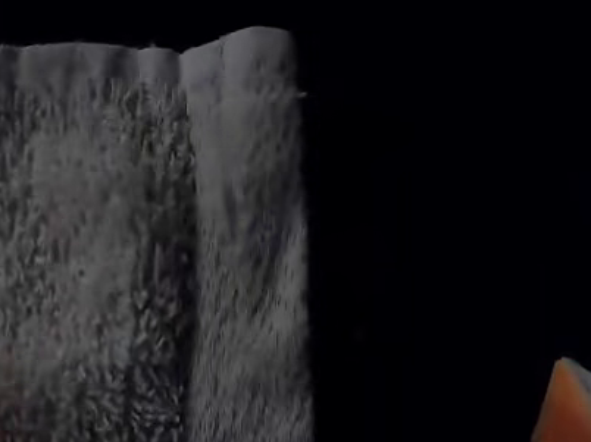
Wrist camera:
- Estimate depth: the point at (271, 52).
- about 13.6 cm
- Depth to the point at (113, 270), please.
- about 12.5 cm
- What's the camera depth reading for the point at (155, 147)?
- about 13.2 cm
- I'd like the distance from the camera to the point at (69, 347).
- about 12.2 cm
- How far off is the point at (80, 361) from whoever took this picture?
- about 12.1 cm
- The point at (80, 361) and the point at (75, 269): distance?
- about 1.5 cm
